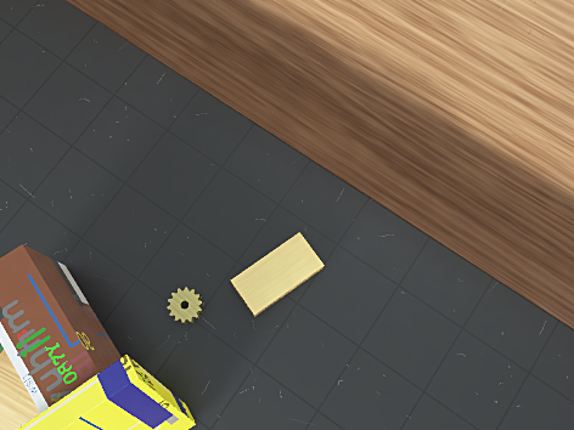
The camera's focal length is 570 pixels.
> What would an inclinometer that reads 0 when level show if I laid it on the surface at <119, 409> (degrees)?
66
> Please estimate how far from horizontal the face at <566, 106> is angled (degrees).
90
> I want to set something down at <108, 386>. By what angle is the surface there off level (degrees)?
23
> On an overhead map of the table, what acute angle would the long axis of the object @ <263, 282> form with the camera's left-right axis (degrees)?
36
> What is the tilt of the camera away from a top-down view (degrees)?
15
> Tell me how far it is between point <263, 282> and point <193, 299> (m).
0.05
